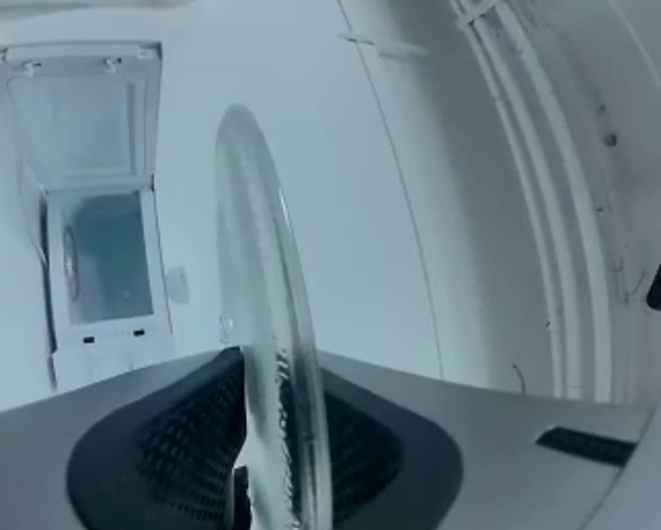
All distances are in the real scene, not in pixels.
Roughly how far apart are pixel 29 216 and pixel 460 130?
2.178 m

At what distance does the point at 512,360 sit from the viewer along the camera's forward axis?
184.9 cm

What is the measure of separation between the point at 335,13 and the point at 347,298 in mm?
1566

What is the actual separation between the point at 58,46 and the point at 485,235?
80.24 inches

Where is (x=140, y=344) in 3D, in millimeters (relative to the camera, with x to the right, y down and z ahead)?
(-365, 173, 544)

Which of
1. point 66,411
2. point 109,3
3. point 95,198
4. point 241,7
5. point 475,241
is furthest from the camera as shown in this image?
point 475,241

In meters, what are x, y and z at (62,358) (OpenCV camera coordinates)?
(-0.482, 0.204, 0.446)

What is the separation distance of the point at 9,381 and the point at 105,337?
0.244 meters

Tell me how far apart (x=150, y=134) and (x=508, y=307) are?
2046mm

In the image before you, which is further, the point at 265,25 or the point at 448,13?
the point at 448,13

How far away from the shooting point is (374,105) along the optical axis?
1.475 m

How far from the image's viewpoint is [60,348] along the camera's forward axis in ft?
1.497

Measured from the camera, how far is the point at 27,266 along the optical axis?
391 mm

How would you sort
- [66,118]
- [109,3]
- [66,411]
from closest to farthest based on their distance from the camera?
1. [66,411]
2. [66,118]
3. [109,3]

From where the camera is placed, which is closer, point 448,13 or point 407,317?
point 407,317

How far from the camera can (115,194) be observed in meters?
0.565

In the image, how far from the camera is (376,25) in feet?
5.317

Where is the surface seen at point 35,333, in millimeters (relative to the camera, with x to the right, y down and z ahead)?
(-504, 152, 399)

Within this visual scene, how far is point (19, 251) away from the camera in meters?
0.354

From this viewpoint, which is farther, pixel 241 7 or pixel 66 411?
pixel 241 7

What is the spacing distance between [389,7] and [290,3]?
876 millimetres

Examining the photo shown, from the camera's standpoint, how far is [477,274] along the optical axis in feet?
5.709

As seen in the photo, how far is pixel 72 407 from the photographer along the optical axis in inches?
2.35
